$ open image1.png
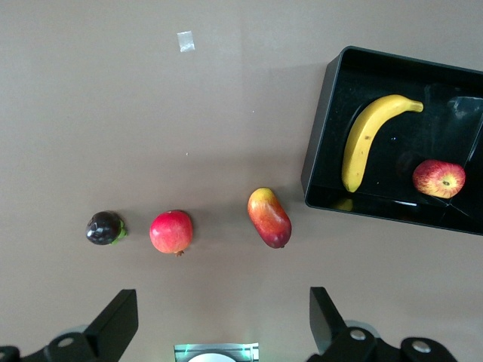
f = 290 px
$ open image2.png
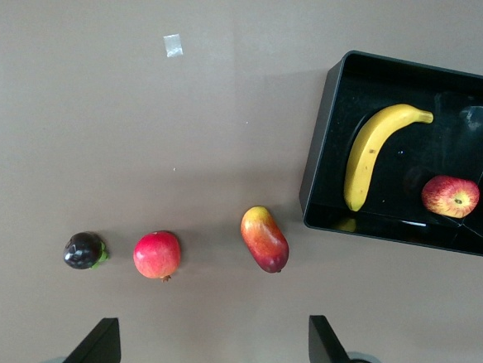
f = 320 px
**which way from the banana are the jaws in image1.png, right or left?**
left

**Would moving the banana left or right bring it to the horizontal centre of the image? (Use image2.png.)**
left

